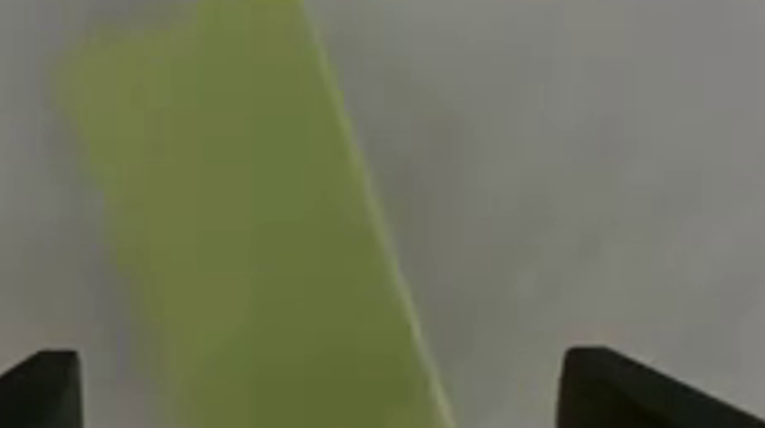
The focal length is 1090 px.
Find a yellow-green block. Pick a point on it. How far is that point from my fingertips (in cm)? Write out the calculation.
Where the fingertips would meet: pixel (347, 409), depth ≈ 10.9 cm
Yellow-green block: pixel (258, 255), depth ≈ 12.1 cm
Forward = object depth - fingertip depth = 12.1 - 10.9 = 1.2 cm
Right of the fingertips ≈ -0.9 cm
Down from the fingertips ≈ -1.5 cm
Total distance = √(forward² + right² + down²) = √(1.2² + (-0.9)² + (-1.5)²) = 2.1 cm
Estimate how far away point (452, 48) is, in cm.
13.4
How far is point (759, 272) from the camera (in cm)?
13.4
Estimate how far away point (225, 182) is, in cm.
12.1
